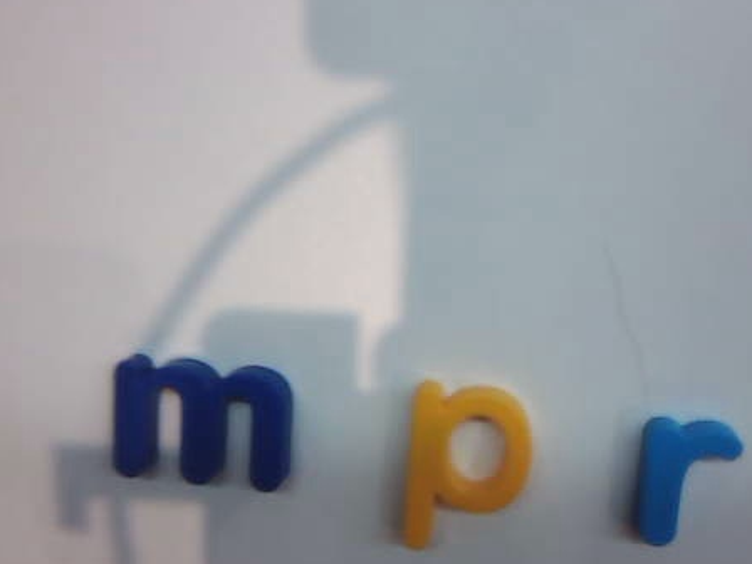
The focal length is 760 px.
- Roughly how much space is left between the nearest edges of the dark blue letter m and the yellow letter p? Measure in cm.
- ~2 cm
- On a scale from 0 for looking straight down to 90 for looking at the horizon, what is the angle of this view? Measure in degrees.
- ~12 degrees
